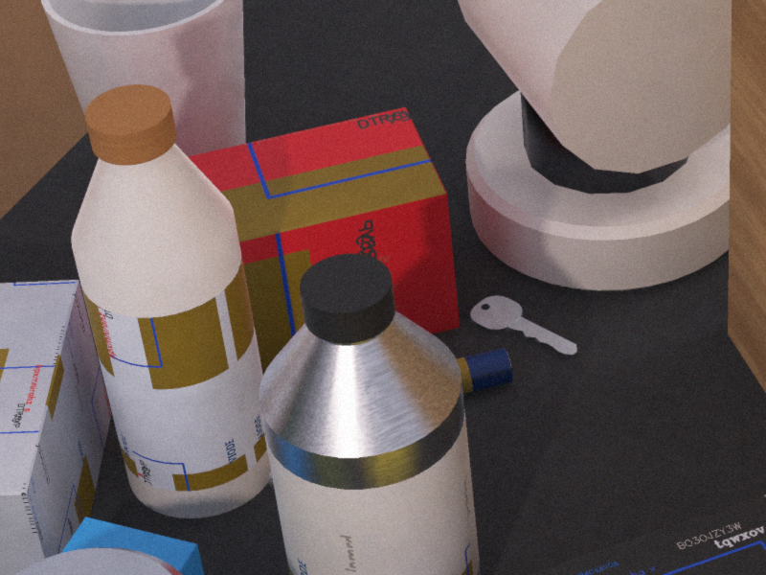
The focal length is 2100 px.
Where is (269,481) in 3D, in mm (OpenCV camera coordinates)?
(-44, 75, 817)

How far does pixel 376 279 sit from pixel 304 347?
0.034 metres

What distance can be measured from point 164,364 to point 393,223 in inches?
4.98

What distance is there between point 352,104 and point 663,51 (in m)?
0.227

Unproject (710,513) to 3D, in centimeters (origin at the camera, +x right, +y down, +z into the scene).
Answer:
(11.5, 7.9, 73.7)

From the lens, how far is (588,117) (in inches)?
32.88

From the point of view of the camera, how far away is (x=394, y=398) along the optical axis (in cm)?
68.4

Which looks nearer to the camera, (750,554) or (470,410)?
(750,554)

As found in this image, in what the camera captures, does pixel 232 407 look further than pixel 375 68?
No

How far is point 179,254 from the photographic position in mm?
738

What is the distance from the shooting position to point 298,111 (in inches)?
40.10

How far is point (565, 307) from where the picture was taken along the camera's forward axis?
88.9 centimetres

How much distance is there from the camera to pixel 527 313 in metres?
0.888

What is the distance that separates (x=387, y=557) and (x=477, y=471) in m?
0.113

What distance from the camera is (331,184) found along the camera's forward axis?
0.850 metres

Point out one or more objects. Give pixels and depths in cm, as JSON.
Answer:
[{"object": "bottle", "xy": [169, 312], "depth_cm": 74.8}]

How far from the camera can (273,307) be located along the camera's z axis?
852 millimetres

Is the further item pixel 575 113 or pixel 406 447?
pixel 575 113
